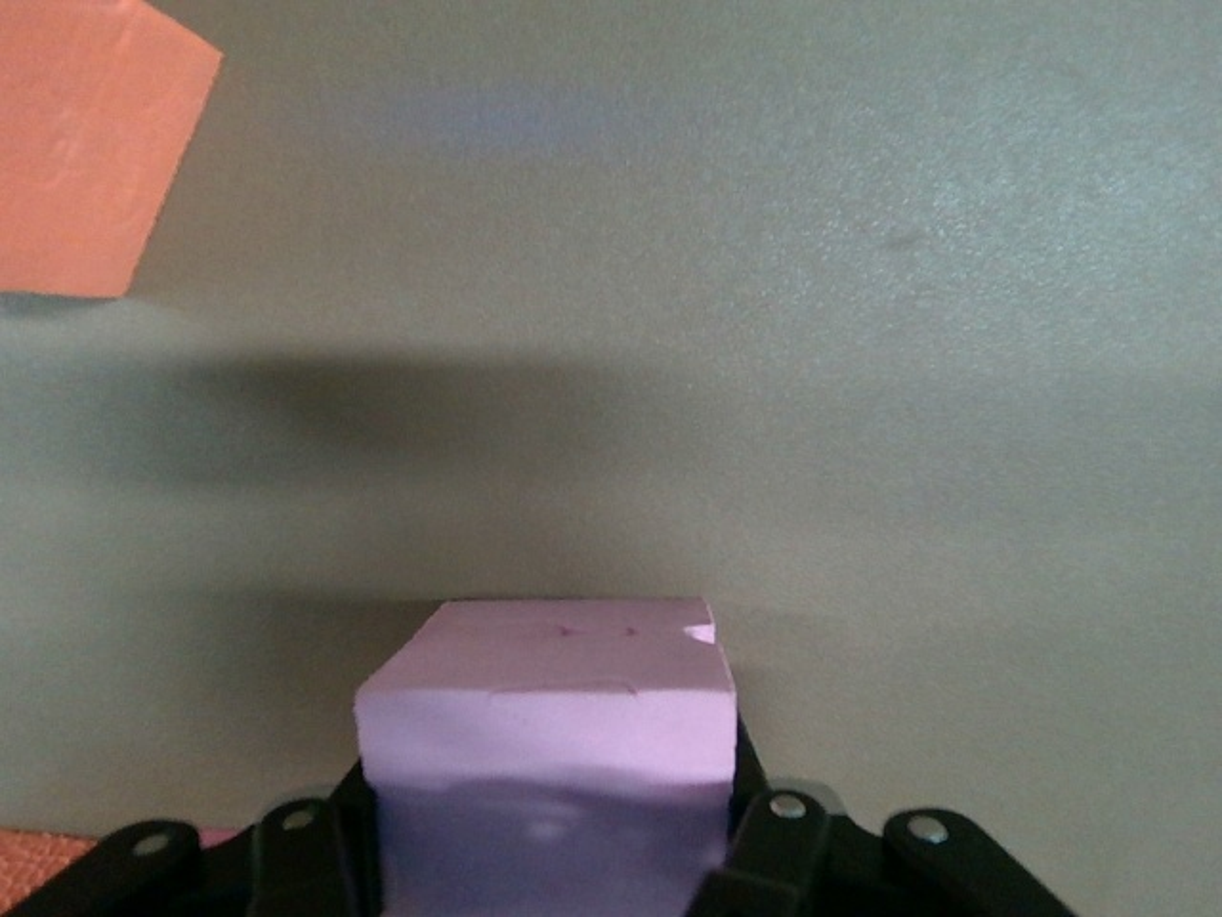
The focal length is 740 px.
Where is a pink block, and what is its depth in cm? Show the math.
Position in the image: (548, 740)
Edges: (363, 758), (734, 758)
Size in pixels = 734 - 363 = 371 px
Actual size: about 5.9 cm
Depth = focal length * actual size / size in pixels = 740 * 5.9 / 371 = 11.8 cm
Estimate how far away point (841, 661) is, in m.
0.175
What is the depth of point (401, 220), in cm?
16.2
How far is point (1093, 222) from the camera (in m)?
0.153
